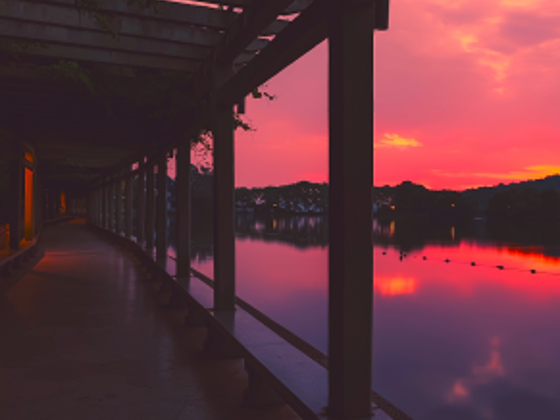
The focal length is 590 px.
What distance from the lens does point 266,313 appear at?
69.3 feet

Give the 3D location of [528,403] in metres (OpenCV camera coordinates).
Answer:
(5.08, 3.99, 11.67)

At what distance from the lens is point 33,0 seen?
18.3 ft

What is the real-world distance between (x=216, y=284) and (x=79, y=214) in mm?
74759

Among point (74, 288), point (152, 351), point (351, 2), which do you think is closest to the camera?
point (351, 2)

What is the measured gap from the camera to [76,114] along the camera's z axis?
1045cm

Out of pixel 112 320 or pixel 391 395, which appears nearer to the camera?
pixel 112 320

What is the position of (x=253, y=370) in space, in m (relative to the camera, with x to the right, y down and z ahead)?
(-0.15, 1.21, 4.81)

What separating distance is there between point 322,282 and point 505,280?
31.9ft

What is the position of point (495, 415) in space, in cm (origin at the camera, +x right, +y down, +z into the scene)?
(410, 391, 1098)

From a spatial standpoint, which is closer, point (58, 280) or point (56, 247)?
point (58, 280)

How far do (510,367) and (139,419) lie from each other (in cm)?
1214

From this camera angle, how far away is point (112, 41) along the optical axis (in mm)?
6523

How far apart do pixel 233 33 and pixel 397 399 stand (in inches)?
363

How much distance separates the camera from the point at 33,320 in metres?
8.79

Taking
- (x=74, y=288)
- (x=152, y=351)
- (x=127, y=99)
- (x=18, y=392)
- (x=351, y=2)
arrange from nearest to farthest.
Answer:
1. (x=351, y=2)
2. (x=18, y=392)
3. (x=152, y=351)
4. (x=127, y=99)
5. (x=74, y=288)

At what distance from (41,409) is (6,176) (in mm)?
24922

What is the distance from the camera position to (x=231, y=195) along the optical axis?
6.33 metres

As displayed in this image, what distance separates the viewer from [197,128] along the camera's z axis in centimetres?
753

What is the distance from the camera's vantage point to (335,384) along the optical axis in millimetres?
3215

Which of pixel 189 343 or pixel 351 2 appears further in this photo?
pixel 189 343

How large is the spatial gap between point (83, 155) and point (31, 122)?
21.9ft

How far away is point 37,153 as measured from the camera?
19.6 meters
